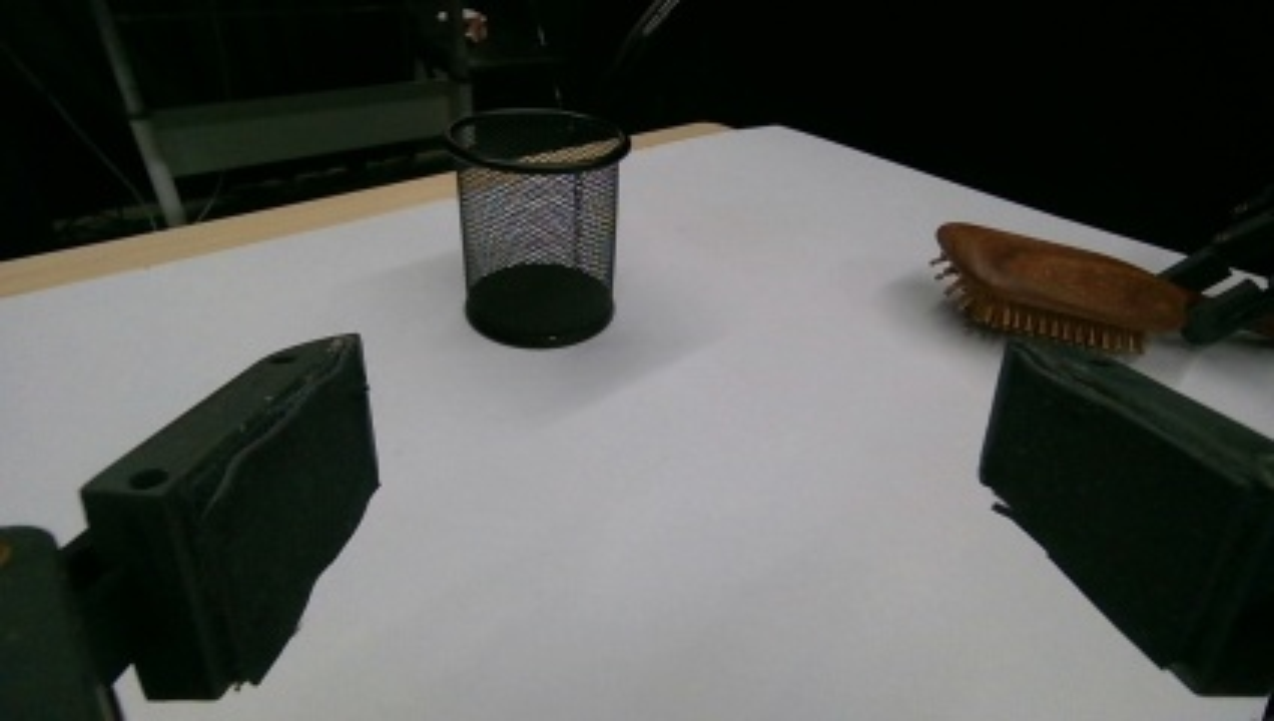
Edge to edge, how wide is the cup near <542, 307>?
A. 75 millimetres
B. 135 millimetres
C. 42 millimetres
A. 75 millimetres
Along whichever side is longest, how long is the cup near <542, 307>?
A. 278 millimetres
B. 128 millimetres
B. 128 millimetres
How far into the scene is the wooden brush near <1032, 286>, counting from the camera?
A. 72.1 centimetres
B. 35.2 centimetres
B. 35.2 centimetres
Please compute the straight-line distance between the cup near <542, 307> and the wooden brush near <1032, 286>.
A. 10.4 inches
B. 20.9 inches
A. 10.4 inches
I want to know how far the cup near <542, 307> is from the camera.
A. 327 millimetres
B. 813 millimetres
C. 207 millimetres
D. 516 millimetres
A. 327 millimetres
